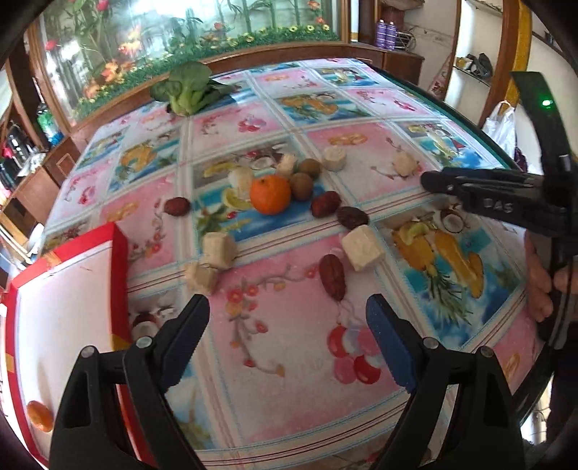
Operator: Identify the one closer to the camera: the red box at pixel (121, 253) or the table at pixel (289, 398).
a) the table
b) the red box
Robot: a
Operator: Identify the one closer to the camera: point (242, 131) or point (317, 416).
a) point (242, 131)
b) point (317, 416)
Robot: b
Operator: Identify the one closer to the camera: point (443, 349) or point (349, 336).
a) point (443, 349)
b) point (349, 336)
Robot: a
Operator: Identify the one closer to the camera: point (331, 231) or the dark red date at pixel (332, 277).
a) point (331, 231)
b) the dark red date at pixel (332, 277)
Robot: b
